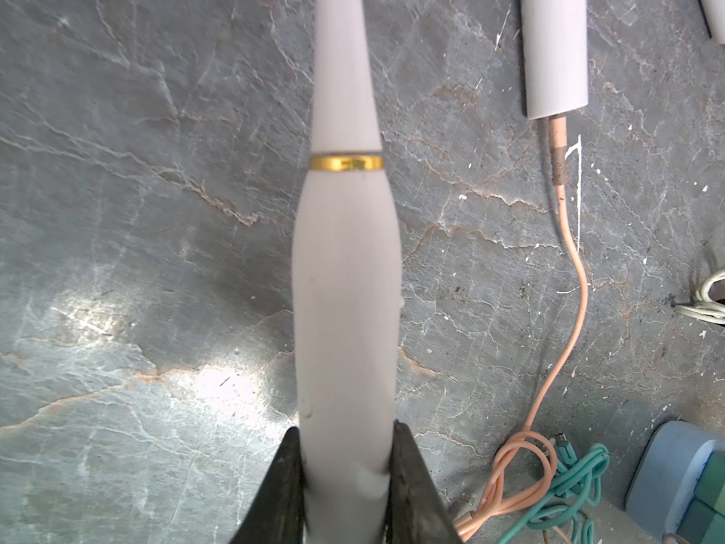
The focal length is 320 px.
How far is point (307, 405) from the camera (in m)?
0.068
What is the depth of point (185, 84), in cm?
10.6
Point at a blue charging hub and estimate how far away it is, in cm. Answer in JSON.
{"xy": [661, 471], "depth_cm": 26.3}
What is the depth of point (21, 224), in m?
0.096
